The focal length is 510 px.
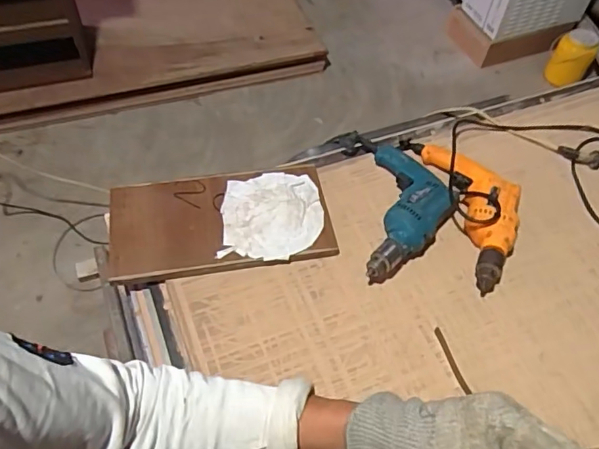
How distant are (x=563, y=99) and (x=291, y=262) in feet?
2.41

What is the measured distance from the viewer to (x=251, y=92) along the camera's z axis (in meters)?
2.12

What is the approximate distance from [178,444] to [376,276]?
0.48m

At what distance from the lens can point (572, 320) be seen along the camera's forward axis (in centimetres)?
83.4

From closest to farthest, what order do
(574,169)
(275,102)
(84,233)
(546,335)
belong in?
(546,335) → (574,169) → (84,233) → (275,102)

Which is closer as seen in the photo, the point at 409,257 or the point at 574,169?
the point at 409,257

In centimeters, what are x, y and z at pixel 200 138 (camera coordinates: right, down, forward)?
(-39.0, -34.0, 201.1)

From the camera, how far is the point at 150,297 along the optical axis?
2.761 ft

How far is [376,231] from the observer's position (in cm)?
90.7

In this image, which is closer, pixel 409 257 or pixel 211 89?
pixel 409 257

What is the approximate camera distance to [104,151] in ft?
6.38

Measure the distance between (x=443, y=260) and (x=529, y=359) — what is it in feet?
0.68

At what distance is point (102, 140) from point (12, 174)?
0.34m

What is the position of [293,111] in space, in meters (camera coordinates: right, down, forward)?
(-0.022, -0.446, 2.018)

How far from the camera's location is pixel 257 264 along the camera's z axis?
84.3 cm

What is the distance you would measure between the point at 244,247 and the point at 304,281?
0.378 ft

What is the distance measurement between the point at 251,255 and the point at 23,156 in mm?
1415

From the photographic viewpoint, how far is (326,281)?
85.5 cm

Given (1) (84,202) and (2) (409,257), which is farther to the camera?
(1) (84,202)

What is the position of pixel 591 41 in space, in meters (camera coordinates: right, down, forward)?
(1.152, -0.722, 2.013)

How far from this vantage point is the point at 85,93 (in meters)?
1.92

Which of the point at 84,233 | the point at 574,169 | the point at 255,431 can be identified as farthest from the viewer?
the point at 84,233

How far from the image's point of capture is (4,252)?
63.30 inches
